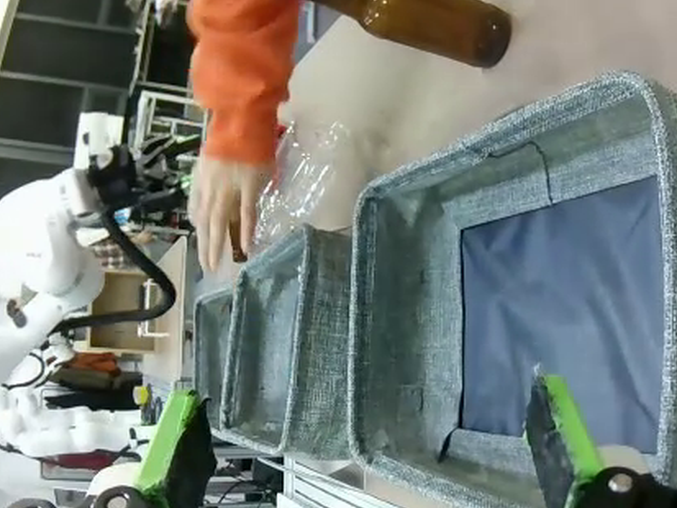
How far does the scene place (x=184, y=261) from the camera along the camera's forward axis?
2.464 m

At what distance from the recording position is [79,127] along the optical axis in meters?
5.452

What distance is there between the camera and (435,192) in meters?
0.462

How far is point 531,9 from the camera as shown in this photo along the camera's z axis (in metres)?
0.422

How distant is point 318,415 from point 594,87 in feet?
1.182

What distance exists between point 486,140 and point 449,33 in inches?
5.20

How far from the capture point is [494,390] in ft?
1.380

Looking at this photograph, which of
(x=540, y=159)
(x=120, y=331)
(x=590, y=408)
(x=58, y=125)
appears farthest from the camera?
(x=58, y=125)

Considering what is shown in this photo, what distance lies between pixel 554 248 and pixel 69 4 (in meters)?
6.390

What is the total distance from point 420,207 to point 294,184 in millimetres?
407

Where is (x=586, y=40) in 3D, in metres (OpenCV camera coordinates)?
(0.170, -0.147, 0.368)

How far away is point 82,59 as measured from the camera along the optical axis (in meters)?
5.593

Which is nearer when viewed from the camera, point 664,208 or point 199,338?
point 664,208

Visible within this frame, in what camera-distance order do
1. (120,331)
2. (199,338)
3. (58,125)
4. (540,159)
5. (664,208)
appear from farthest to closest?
(58,125)
(120,331)
(199,338)
(540,159)
(664,208)

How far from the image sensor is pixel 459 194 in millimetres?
459

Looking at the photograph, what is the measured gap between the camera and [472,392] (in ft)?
1.448

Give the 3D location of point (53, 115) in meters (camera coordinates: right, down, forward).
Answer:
(-2.941, -1.407, 5.535)

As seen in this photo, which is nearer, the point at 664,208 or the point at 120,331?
the point at 664,208

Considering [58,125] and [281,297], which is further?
[58,125]

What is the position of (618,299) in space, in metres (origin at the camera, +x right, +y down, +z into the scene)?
(0.168, 0.028, 0.329)

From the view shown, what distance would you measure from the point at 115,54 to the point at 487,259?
6.233 meters

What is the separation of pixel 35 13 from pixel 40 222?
5.754 meters

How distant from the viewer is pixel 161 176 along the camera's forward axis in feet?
2.809
